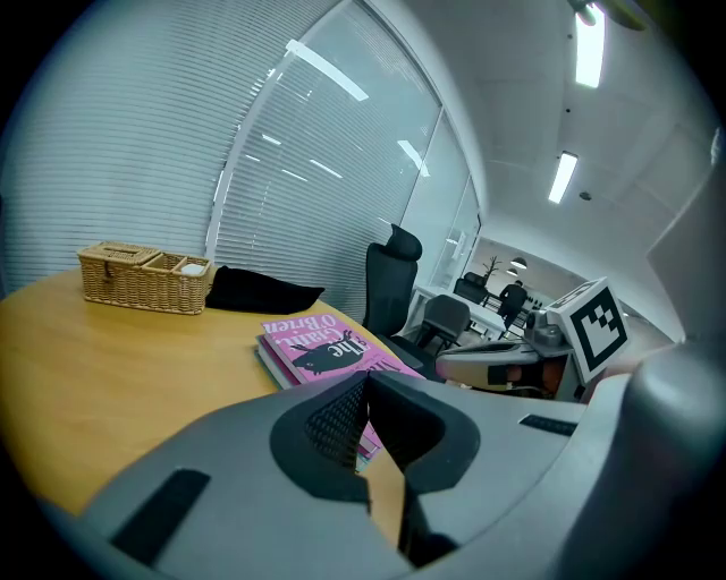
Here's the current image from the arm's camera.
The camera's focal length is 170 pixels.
- Tell me if the pink book at pixel (324, 346) is beyond 20 in from the camera.
= no
- how far away is point (327, 433) from the camera in this shot
(in inches)
= 2.5
- which one is more distant point (321, 372) or point (454, 173)
= point (454, 173)
- How much distance lies between the pink book at pixel (324, 346) and point (442, 160), point to point in inches?
= 72.4
- what is distance between point (455, 256) and point (461, 156)
(in inches)
= 56.0
